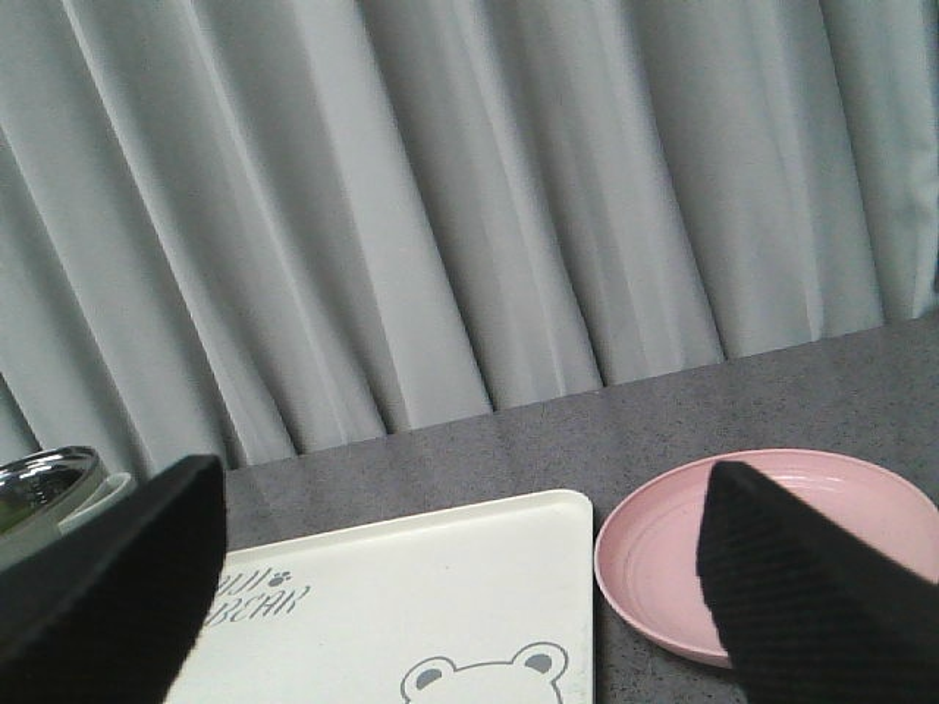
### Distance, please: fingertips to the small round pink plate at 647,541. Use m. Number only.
0.413

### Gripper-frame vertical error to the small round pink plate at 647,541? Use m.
down by 0.243

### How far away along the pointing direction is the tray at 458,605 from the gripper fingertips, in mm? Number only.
302

